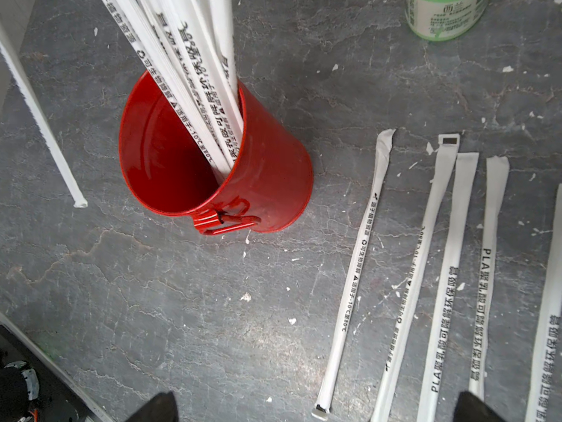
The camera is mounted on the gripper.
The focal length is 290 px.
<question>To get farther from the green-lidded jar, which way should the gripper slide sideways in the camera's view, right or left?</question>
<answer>left</answer>
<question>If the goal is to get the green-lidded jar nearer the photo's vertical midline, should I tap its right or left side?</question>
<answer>right</answer>
